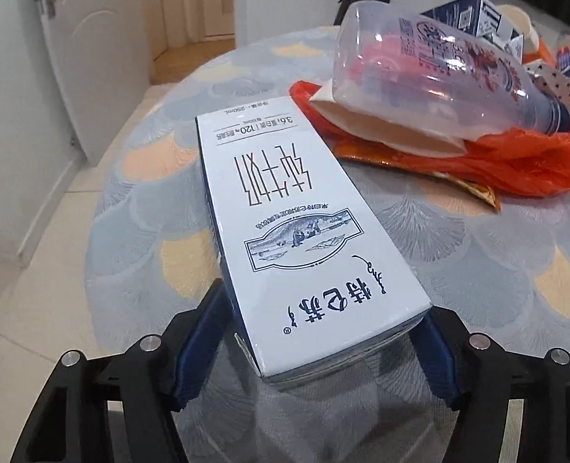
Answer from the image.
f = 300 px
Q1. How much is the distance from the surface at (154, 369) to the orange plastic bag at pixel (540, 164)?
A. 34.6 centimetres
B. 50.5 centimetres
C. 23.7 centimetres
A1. C. 23.7 centimetres

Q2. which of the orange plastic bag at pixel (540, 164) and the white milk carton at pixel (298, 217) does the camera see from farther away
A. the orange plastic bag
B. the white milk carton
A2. A. the orange plastic bag

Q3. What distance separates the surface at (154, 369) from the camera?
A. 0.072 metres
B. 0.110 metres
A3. A. 0.072 metres

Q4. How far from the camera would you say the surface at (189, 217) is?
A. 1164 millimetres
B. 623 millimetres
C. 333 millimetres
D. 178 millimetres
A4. D. 178 millimetres

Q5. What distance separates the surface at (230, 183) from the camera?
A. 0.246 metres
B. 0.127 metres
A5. B. 0.127 metres

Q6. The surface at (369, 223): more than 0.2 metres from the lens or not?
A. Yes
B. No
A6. B. No

